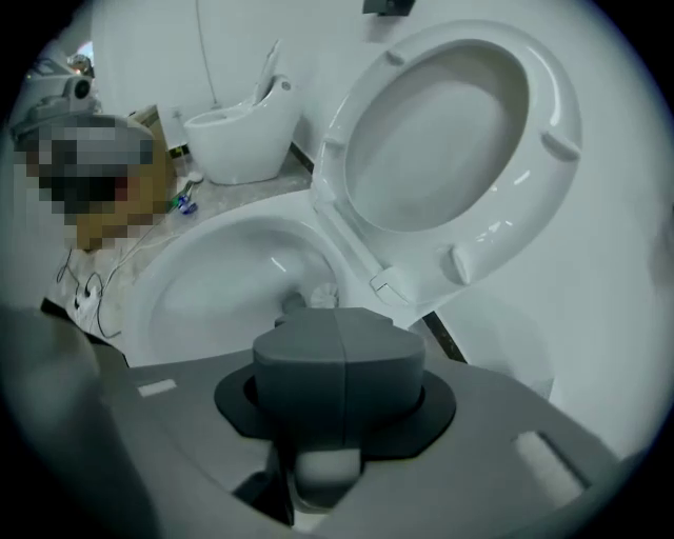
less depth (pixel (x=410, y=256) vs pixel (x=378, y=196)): Pixel (x=410, y=256)
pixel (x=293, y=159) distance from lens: 110 centimetres
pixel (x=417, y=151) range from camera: 21 centimetres
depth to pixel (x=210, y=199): 74 centimetres
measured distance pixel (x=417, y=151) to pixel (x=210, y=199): 103 centimetres
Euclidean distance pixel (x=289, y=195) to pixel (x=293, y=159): 102 centimetres
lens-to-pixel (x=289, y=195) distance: 35 centimetres
